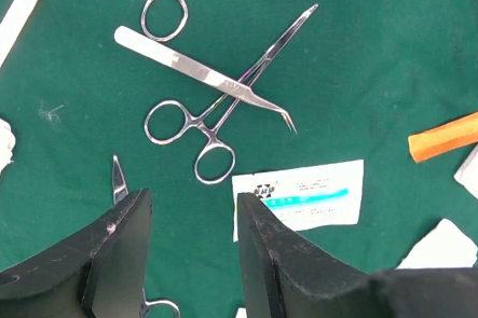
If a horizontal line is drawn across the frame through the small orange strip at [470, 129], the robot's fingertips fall below it.
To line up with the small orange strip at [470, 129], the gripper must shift right.
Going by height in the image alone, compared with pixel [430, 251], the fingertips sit higher.
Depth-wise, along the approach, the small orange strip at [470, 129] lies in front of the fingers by 0.12 meters.
